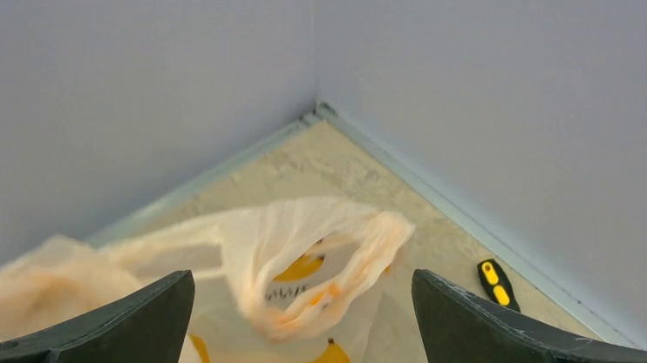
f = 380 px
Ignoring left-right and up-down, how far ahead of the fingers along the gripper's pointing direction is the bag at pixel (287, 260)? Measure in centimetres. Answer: 7.0
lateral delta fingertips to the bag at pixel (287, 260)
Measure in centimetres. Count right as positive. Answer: -1.1
